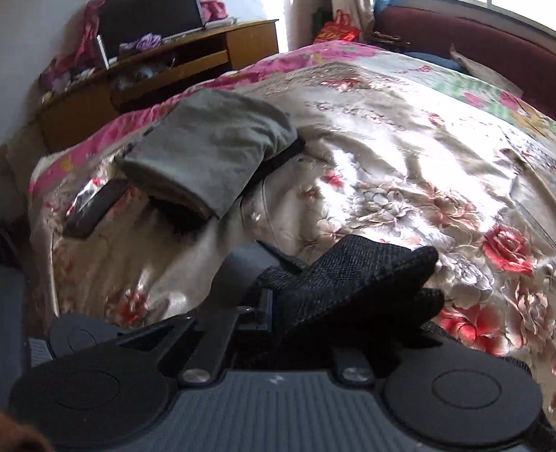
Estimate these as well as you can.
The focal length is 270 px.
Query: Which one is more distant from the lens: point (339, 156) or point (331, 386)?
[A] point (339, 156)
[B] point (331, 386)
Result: [A]
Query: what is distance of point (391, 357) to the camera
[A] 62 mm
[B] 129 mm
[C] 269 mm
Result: [A]
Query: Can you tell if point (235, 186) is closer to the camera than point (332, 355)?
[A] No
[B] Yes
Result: [A]
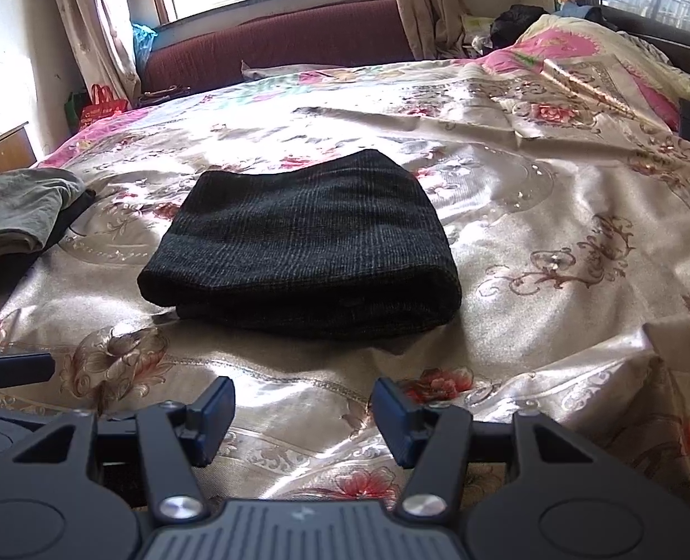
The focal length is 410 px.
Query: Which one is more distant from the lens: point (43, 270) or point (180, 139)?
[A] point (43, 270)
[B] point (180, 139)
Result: [B]
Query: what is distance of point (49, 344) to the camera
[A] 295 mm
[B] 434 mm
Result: [A]
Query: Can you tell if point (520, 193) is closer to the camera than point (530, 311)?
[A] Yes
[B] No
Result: [B]
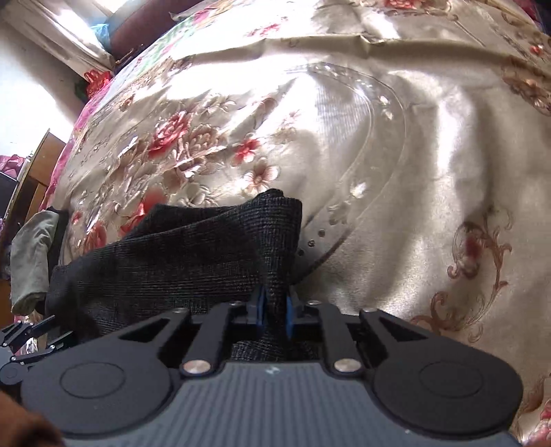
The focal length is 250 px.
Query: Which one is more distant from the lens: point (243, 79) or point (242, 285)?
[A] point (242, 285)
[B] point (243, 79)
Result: [B]
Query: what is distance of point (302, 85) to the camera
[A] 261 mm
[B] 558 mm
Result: [A]
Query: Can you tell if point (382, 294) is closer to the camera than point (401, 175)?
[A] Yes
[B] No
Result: [A]
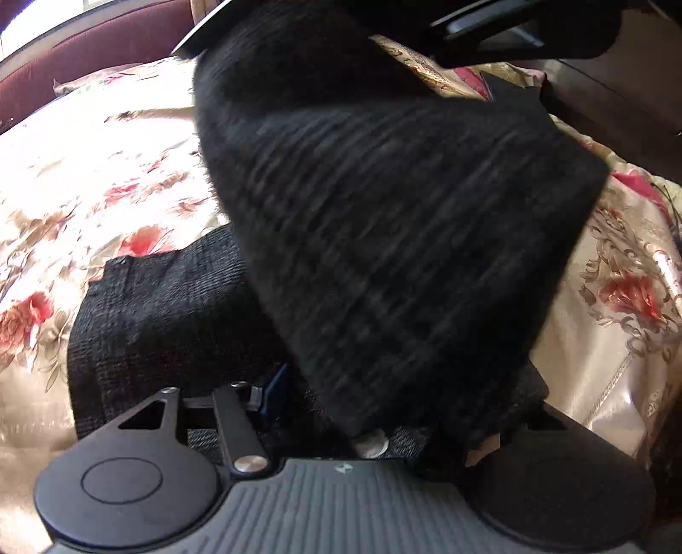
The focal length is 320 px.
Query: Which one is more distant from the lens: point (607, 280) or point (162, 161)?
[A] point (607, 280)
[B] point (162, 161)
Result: [B]
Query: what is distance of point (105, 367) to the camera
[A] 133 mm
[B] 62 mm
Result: [A]
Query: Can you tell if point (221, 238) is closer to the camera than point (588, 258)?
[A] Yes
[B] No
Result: [A]
